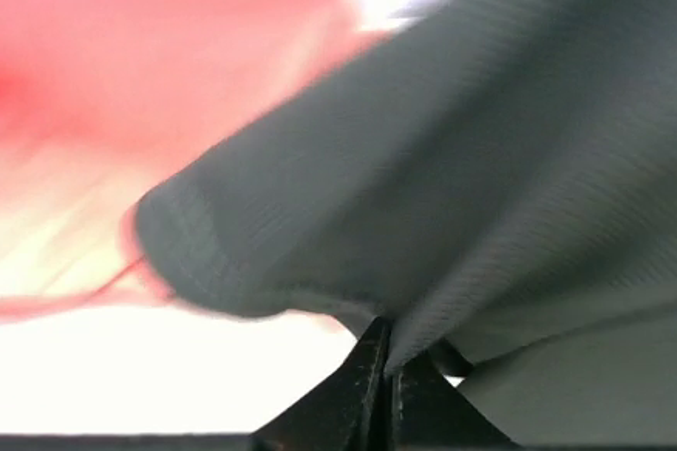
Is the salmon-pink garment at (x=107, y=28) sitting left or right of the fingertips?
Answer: left
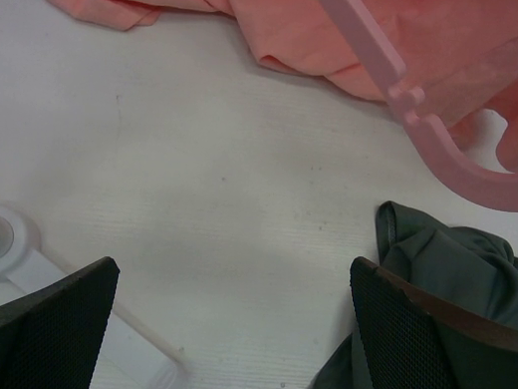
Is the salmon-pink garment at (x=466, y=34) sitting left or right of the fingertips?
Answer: right
